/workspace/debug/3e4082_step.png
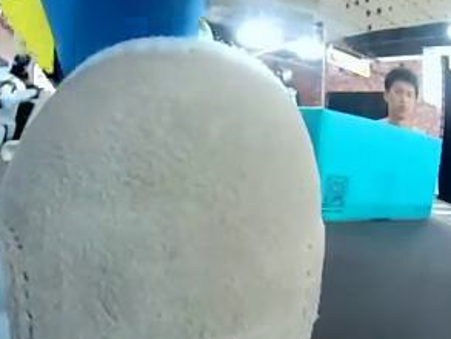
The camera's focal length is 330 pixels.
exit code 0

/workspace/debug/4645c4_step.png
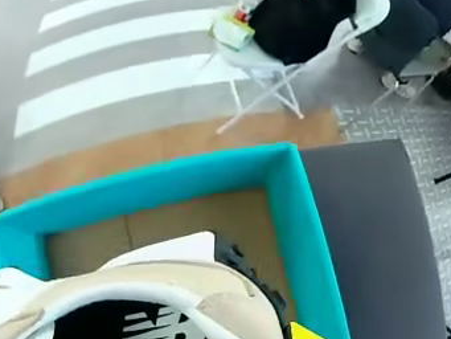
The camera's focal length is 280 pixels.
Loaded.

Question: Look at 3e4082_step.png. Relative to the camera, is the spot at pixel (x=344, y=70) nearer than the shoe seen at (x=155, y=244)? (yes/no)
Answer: no

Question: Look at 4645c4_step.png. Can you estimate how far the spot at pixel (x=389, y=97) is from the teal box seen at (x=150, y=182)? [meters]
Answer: 1.78 meters

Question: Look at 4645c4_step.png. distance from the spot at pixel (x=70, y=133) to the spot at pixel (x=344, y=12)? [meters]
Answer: 1.30 meters

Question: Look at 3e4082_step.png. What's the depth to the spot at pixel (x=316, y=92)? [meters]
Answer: 6.00 meters

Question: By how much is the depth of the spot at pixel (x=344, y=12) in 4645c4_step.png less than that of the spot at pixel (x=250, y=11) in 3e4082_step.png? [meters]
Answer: 5.20 meters

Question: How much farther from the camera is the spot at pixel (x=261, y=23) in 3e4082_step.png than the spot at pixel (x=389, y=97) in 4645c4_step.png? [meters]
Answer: 4.45 meters

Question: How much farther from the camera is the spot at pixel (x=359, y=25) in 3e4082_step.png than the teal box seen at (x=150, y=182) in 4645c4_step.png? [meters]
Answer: 5.77 meters

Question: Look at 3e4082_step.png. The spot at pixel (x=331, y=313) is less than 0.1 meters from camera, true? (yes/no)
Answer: no

